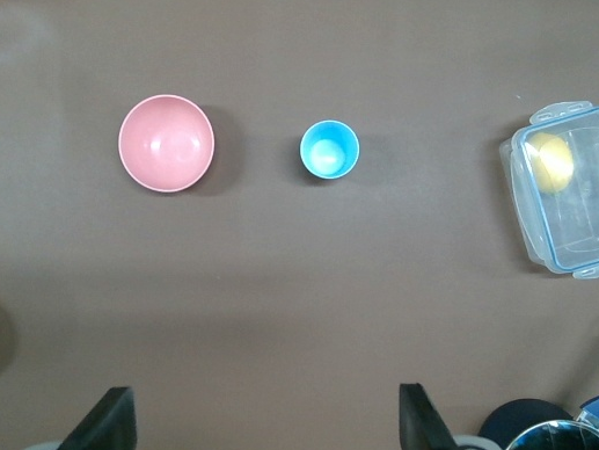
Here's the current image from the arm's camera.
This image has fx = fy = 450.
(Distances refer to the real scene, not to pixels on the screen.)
* **Distance (the point at (172, 266), the point at (93, 357)):** 18.9 cm
* **the point at (582, 120) distance from the point at (370, 356):** 44.8 cm
* **3D dist the point at (235, 420) to the point at (275, 57):** 54.9 cm
* **depth at the point at (309, 216):** 66.8 cm
* **the point at (93, 357) camera distance:** 68.3 cm
* **camera-to-point at (582, 120) distance:** 61.6 cm
* **the point at (370, 356) depth (from camera):** 66.9 cm
